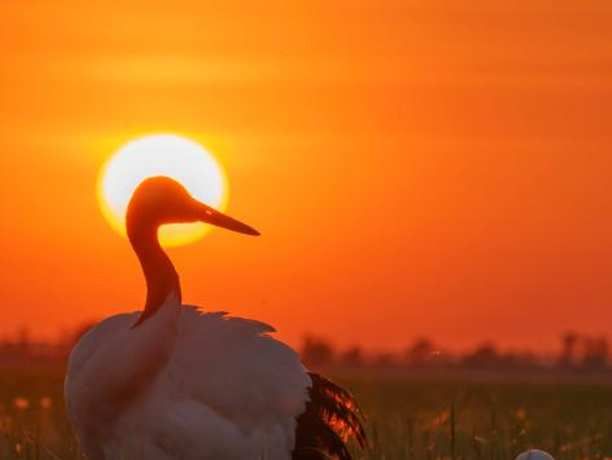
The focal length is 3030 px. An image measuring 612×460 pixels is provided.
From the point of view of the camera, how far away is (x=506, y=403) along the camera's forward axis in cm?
5494

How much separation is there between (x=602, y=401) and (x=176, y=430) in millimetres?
46834

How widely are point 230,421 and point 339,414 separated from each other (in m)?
1.51

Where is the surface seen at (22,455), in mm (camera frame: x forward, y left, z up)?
(23870, 2220, -1767)

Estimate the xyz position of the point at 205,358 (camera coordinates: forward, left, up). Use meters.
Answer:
(17.24, 0.57, -0.73)

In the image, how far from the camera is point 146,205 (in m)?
18.0

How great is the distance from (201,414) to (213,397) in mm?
134

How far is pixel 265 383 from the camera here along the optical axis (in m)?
17.5

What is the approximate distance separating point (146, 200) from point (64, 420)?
63.6ft

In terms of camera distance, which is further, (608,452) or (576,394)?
(576,394)

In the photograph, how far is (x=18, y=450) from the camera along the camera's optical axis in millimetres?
21204

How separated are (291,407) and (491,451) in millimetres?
3249

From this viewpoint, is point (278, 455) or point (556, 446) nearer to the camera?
point (278, 455)

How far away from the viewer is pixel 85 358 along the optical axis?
56.1ft

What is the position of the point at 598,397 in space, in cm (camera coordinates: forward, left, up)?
(6915, -669, -384)

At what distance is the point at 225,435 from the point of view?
56.0ft

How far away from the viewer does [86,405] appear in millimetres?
16702

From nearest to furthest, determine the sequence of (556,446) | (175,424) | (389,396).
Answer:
1. (175,424)
2. (556,446)
3. (389,396)

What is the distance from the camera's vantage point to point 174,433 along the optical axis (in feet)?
55.0

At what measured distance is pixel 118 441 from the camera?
16941mm

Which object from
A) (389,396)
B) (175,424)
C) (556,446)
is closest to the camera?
(175,424)

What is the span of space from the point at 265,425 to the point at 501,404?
3619cm

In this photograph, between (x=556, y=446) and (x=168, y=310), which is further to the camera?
(x=556, y=446)
